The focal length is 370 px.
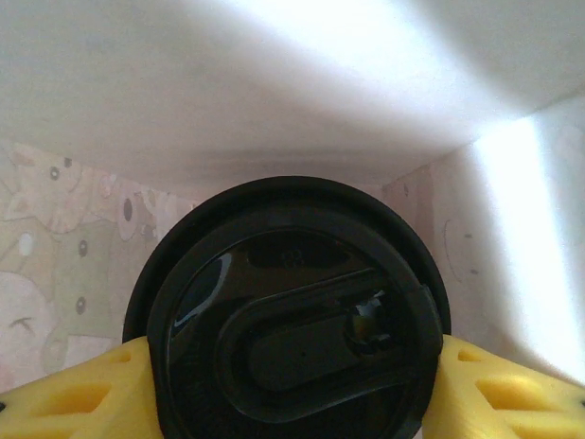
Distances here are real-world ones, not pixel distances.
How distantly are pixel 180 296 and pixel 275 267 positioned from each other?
2.3 centimetres

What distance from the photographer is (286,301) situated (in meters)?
0.09

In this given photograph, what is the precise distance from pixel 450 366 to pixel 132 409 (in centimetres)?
6.6

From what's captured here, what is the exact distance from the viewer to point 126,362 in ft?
0.26

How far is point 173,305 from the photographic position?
0.09 metres

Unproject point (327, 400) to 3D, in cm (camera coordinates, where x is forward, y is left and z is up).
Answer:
(8.3, -0.8, -4.1)

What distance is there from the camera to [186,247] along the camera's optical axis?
0.312ft

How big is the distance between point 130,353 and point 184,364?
0.040 feet

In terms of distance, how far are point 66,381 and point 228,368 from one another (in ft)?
0.10

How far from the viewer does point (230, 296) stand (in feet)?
0.28

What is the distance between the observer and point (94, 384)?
0.229 ft

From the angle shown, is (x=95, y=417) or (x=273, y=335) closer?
(x=95, y=417)

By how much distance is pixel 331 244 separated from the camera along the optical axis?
3.45 inches

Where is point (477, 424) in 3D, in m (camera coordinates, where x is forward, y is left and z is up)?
(0.060, -0.030, -0.034)

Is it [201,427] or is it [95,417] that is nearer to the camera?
[95,417]

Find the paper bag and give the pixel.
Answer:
(274, 76)

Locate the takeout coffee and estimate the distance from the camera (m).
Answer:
(292, 304), 0.085 m

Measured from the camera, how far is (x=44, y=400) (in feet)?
0.22
